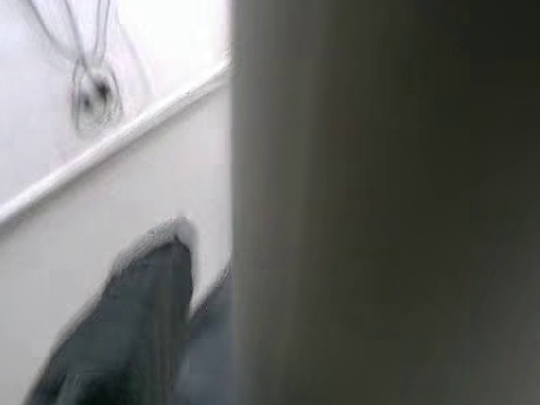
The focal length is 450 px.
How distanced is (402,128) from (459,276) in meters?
0.03

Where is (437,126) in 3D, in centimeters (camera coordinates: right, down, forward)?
(3.3, -1.5, 8.6)

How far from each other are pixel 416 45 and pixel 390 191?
32 millimetres

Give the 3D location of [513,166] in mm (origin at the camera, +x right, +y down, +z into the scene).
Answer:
(46, -7, 84)

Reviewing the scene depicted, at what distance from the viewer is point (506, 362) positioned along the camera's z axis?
100 mm

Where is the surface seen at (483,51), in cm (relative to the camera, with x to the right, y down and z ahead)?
(3.7, -2.6, 7.6)

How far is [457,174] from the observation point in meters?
0.09

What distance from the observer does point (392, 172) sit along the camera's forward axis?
0.10m

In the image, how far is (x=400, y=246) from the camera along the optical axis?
0.10 meters

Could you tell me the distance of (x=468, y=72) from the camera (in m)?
0.08

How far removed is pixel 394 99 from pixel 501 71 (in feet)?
0.06

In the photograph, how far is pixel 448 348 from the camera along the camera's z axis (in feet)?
0.33

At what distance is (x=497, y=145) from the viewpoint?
8.3 centimetres

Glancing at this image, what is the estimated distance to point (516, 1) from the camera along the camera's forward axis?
0.07 meters

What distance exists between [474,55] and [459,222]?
0.03 meters

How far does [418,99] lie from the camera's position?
0.08 m

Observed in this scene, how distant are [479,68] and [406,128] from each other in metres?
0.02

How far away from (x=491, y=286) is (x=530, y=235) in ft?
0.04
